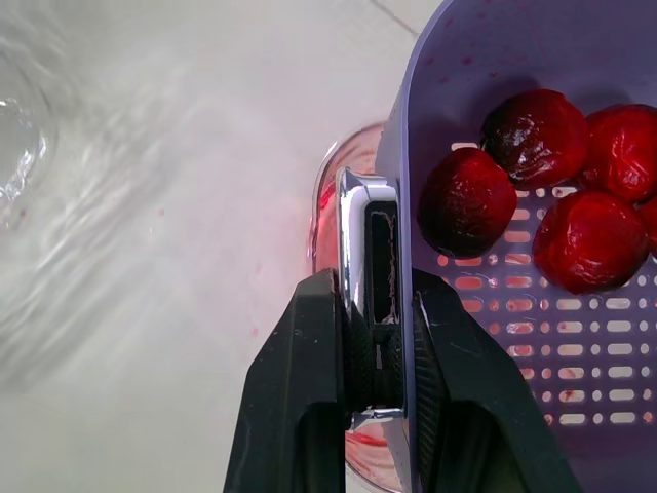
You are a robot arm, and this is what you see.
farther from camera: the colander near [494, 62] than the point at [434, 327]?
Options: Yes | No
Yes
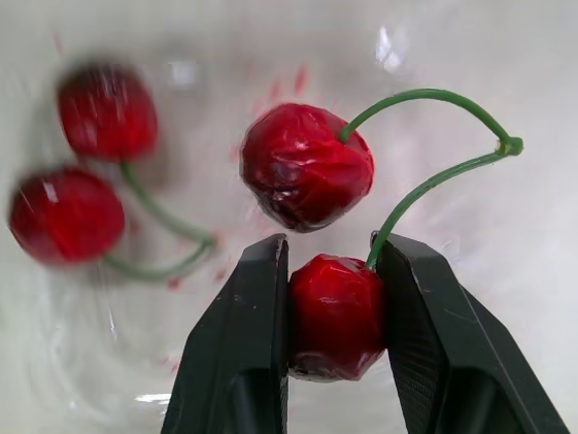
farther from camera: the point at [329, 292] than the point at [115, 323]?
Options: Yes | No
No
